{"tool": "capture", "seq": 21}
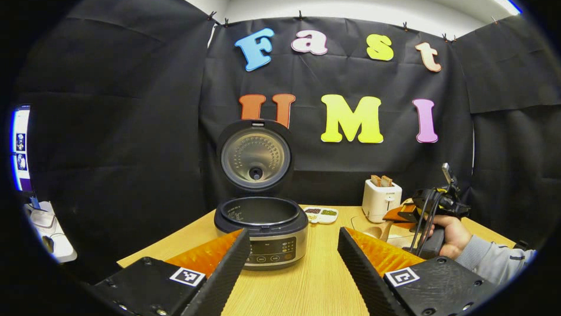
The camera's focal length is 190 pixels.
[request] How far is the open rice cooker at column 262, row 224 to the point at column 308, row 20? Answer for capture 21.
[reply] Roughly 134.2 cm
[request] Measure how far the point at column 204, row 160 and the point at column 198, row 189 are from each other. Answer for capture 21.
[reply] Roughly 19.0 cm
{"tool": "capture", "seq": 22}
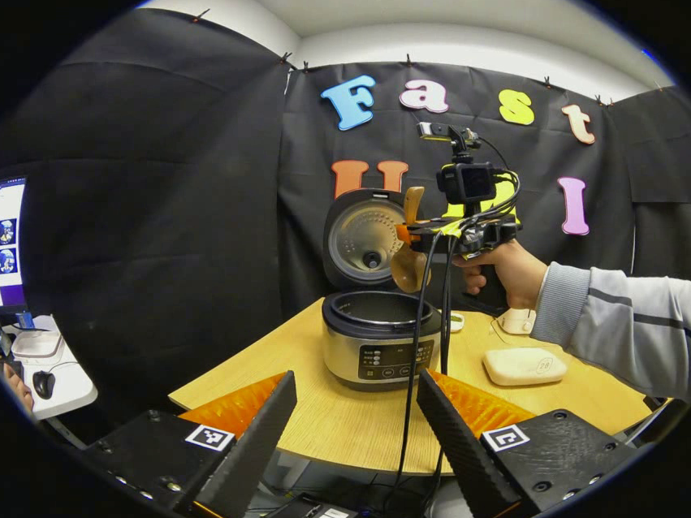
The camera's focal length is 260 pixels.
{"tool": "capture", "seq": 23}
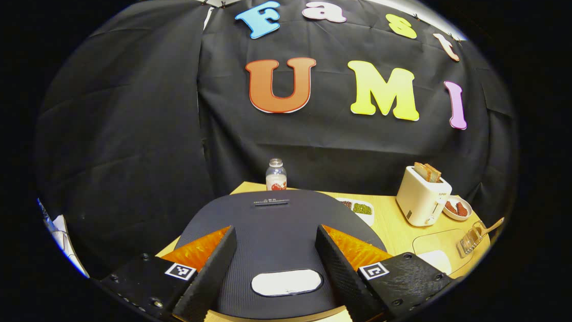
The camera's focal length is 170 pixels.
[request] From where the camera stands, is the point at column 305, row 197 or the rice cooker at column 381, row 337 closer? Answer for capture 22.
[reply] The rice cooker at column 381, row 337
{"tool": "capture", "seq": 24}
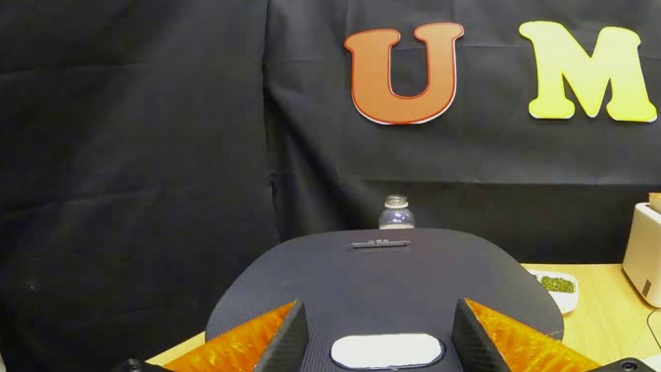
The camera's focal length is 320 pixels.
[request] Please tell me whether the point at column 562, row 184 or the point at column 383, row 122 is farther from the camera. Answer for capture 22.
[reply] The point at column 383, row 122
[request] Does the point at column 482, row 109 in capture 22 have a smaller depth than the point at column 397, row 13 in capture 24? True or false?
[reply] False
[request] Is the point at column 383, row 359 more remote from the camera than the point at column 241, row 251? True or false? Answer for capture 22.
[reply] False
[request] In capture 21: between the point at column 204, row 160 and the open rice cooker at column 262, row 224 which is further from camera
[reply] The point at column 204, row 160
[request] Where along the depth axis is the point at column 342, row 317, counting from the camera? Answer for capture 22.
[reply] Roughly 40.7 cm
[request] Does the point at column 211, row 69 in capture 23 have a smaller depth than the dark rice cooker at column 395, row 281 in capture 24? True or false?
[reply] False
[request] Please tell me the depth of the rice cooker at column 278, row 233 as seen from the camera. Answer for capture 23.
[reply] Roughly 16.3 cm
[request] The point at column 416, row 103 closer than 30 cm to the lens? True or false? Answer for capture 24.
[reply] False
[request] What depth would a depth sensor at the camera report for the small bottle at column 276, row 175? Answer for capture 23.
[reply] Roughly 46.0 cm
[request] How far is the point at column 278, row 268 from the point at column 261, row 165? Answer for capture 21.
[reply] Roughly 31.9 cm
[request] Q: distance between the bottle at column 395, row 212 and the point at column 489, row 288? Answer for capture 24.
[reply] Roughly 32.9 cm
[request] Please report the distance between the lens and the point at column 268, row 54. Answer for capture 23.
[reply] Roughly 59.4 cm
